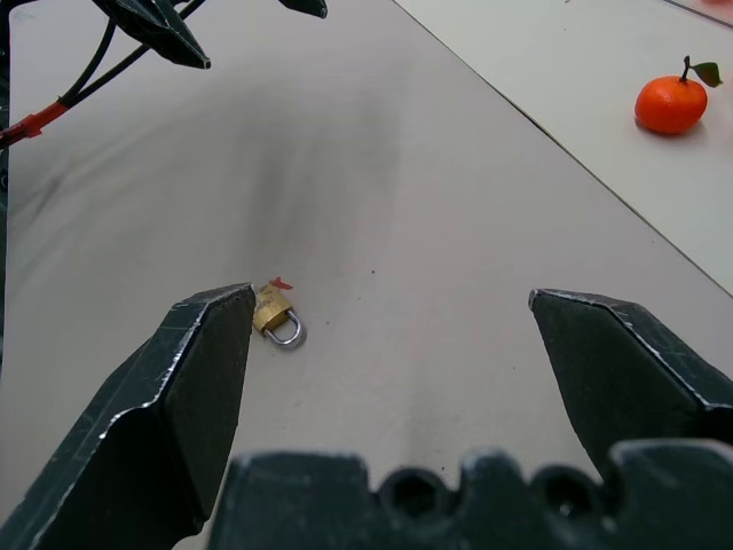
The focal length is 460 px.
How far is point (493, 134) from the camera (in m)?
0.324
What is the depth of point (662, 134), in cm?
30.5
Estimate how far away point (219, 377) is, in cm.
7.6
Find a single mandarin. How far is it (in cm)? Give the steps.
Position in the image: (670, 101)
Edges: (671, 76), (671, 135)
Size in pixels = 135 - 76 = 59 px
Real size ≈ 4.0 cm
Distance = focal length * real size / size in pixels = 460 * 4.0 / 59 = 31.2 cm
